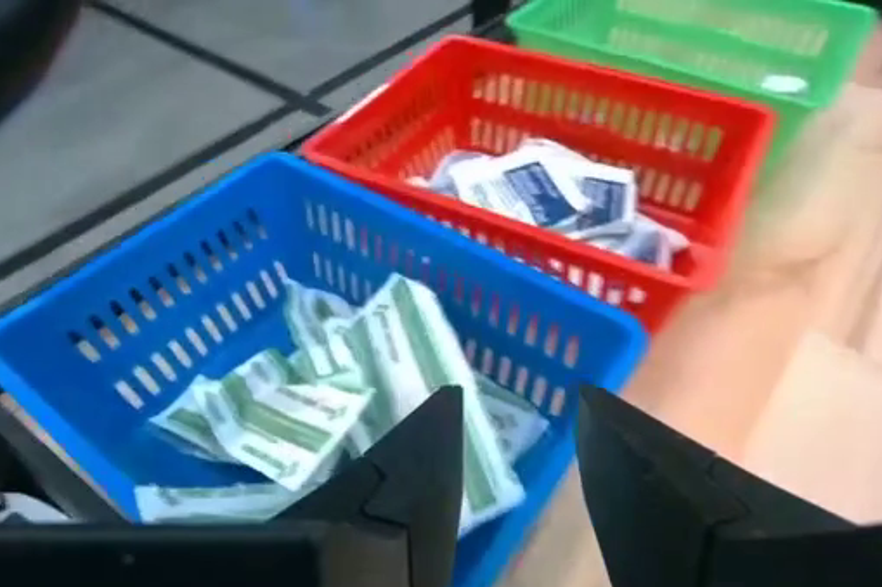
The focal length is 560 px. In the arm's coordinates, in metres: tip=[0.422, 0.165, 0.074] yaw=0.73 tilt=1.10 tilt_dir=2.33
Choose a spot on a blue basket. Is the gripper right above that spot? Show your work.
Blue basket: at (162, 314)
Where the gripper would land: (522, 490)
Offset right in the image: about -0.119 m
Offset up in the image: about 0.072 m
Image right, in the arm's axes = (cos(yaw), sin(yaw)) = (cos(0.73), sin(0.73)) = (0.745, 0.667)
Image up, in the arm's axes = (-sin(yaw), cos(yaw)) = (-0.667, 0.745)
Move = offset right * image right + offset up * image up = -0.119 * (0.745, 0.667) + 0.072 * (-0.667, 0.745) = (-0.137, -0.026) m
Target = tip + move = (0.422, 0.165) + (-0.137, -0.026) = (0.285, 0.139) m
Distance to move = sqrt((-0.137)^2 + (-0.026)^2) = 0.139 m
Lined up (within 0.02 m)? 0.139 >= 0.02, so no
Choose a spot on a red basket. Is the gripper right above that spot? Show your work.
Red basket: at (486, 94)
Where the gripper would land: (522, 490)
Offset right in the image: about -0.005 m
Offset up in the image: about 0.211 m
Image right, in the arm's axes = (cos(yaw), sin(yaw)) = (cos(0.73), sin(0.73)) = (0.745, 0.667)
Image up, in the arm's axes = (-sin(yaw), cos(yaw)) = (-0.667, 0.745)
Move = offset right * image right + offset up * image up = -0.005 * (0.745, 0.667) + 0.211 * (-0.667, 0.745) = (-0.144, 0.154) m
Target = tip + move = (0.422, 0.165) + (-0.144, 0.154) = (0.278, 0.319) m
Distance to move = sqrt((-0.144)^2 + 0.154^2) = 0.211 m
Lined up (within 0.02 m)? 0.211 >= 0.02, so no
